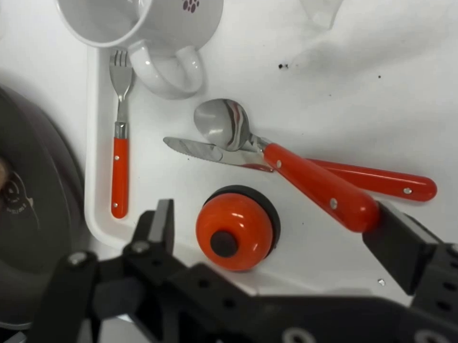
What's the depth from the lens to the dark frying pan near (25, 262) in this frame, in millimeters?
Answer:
Around 472mm
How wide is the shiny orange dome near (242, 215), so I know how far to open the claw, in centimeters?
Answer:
Around 6.3cm
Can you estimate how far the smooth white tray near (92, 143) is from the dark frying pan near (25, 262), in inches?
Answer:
Around 9.1in
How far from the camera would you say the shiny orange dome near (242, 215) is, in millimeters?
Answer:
Around 271mm
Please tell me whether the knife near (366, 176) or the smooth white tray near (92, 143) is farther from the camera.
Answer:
The smooth white tray
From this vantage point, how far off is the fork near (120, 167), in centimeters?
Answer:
Around 35.5cm
